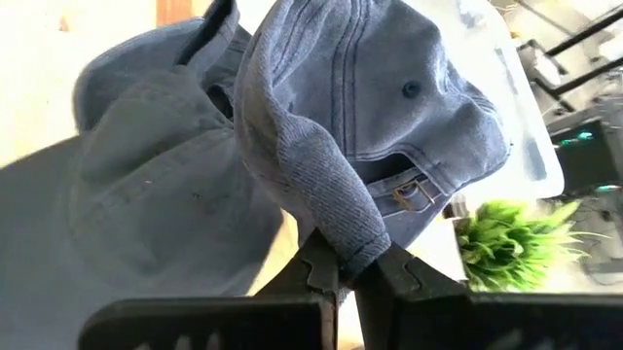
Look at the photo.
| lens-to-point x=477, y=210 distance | 13 inches. |
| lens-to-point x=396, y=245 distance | 3 inches. |
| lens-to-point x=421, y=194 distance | 6 inches. |
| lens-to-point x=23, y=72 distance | 10 inches. |
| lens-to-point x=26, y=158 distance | 9 inches. |
